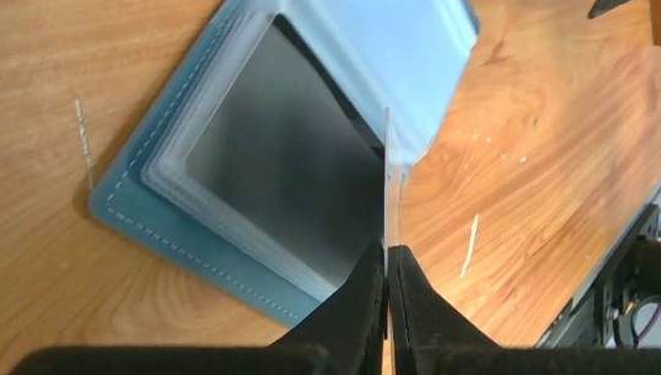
Q: What's the depth to point (x=88, y=114)? Use cm. Answer in JSON.
A: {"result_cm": 13.2}
Q: Taking depth into account, what's the distance between point (x=88, y=114) and point (x=181, y=153)? Use cm. Answer in JSON.
A: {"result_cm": 2.2}
Q: Judging by depth only, is point (x=175, y=289) nearer to the viewer than point (x=314, y=288)? Answer in JSON.
A: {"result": true}
Q: Calculate the distance from point (x=175, y=289) to point (x=314, y=288). Use cm. Answer in JSON.
A: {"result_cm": 4.4}
Q: How far is point (x=22, y=354) located from point (x=77, y=283)? Use cm. Answer in JSON.
A: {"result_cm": 1.8}
